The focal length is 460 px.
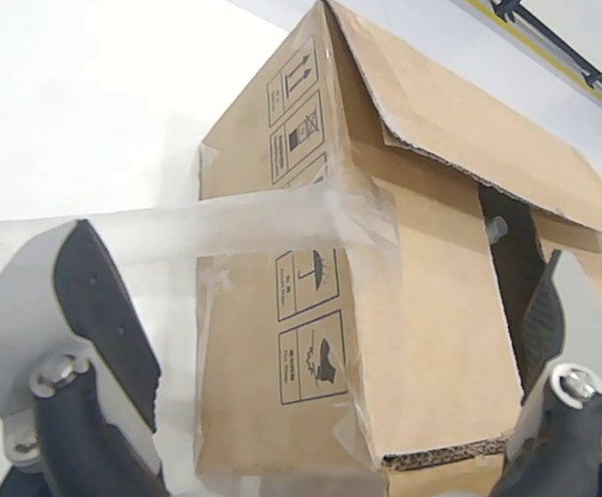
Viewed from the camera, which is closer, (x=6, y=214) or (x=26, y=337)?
(x=26, y=337)

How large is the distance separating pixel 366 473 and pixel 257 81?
0.231 metres

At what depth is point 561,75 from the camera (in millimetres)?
3224

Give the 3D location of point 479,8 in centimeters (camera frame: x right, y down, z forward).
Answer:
(108.7, -147.7, 267.2)

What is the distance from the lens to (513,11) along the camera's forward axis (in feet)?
9.344

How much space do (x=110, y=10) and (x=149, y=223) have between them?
0.854 ft

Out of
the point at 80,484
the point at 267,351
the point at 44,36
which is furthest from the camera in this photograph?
the point at 44,36

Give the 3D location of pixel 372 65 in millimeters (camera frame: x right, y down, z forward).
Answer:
(35, -91, 221)

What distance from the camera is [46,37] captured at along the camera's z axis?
322mm

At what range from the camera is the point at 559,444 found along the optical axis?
7.4 cm

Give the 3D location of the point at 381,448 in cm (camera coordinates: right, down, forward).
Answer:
(2.9, 7.2, 16.4)

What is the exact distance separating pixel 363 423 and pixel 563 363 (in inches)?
3.75

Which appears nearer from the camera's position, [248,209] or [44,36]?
[248,209]

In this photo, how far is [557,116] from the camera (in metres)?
2.811

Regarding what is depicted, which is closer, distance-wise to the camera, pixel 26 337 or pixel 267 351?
pixel 26 337

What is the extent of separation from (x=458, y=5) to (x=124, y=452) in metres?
2.954

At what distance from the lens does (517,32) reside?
2.961 meters

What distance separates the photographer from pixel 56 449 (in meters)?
0.074

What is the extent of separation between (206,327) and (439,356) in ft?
0.506

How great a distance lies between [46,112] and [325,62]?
0.197 meters

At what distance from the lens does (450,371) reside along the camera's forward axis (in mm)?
197

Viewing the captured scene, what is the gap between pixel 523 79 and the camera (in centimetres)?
269.9

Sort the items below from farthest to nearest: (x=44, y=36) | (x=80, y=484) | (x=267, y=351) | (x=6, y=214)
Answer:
1. (x=44, y=36)
2. (x=6, y=214)
3. (x=267, y=351)
4. (x=80, y=484)
